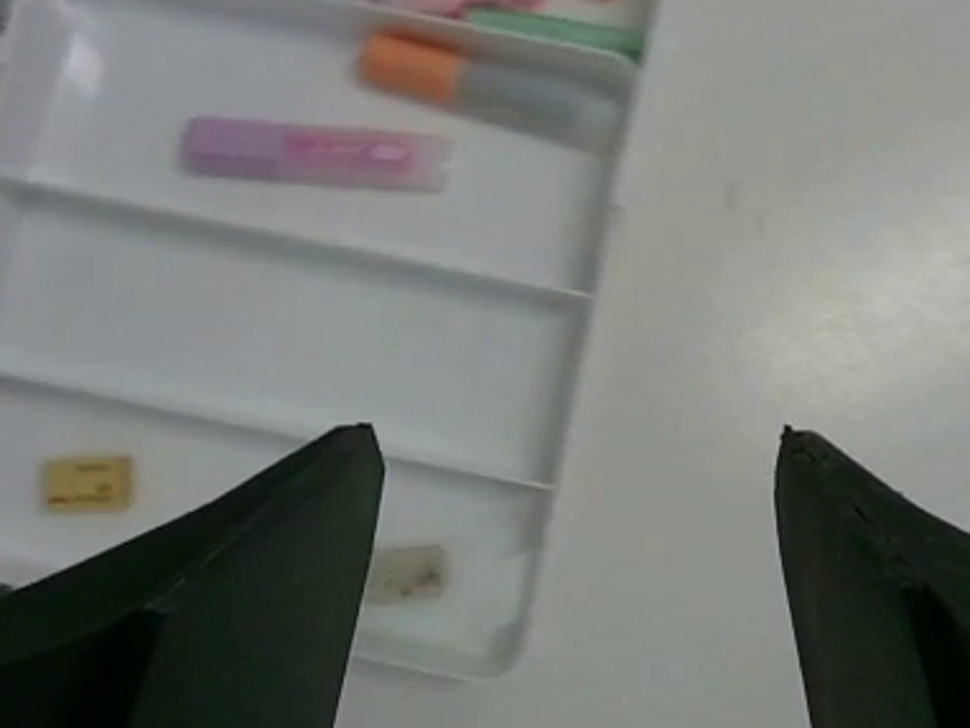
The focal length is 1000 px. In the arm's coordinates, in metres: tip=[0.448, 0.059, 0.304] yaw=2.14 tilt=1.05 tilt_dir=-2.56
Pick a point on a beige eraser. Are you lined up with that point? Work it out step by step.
Beige eraser: at (80, 482)
Spot straight below the gripper: (610, 488)
Error right in the image ≈ -0.227 m
Error up in the image ≈ 0.003 m
Image right, in the arm's axes = (cos(yaw), sin(yaw)) = (cos(2.14), sin(2.14)) = (-0.539, 0.842)
Image up, in the arm's axes = (-sin(yaw), cos(yaw)) = (-0.842, -0.539)
Move = error right · image right + error up · image up = -0.227 · (-0.539, 0.842) + 0.003 · (-0.842, -0.539) = (0.120, -0.193) m
Target = tip + move = (0.448, 0.059) + (0.120, -0.193) = (0.568, -0.134) m
Distance to move = √(0.120² + (-0.193)²) = 0.227 m
Lined up (within 0.02 m)? 0.227 ≥ 0.02, so no
